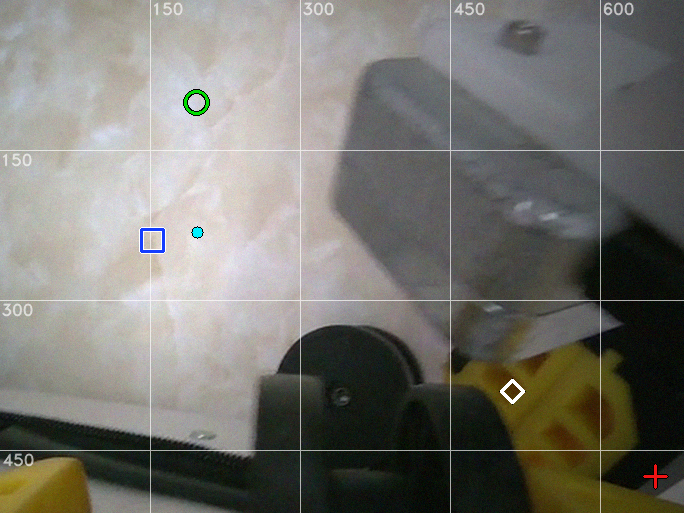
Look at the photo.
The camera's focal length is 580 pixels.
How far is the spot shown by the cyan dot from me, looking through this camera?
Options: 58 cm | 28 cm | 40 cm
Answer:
28 cm
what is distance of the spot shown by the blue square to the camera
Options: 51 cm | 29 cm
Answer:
29 cm
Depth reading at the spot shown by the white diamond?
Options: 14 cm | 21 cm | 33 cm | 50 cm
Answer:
14 cm
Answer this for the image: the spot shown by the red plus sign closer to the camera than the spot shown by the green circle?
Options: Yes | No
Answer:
Yes
